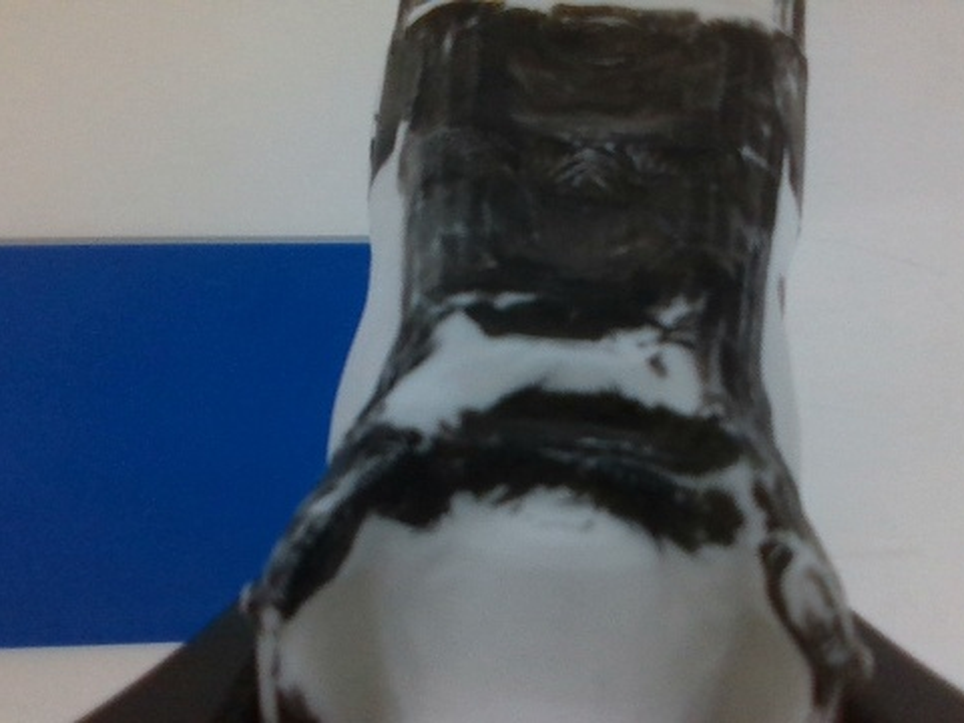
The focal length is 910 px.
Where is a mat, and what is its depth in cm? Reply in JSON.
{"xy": [77, 444], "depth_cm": 23.0}
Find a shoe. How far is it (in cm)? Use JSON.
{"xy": [571, 400], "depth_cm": 8.5}
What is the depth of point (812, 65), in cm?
23.9
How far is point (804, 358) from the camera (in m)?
0.241
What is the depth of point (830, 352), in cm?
24.1
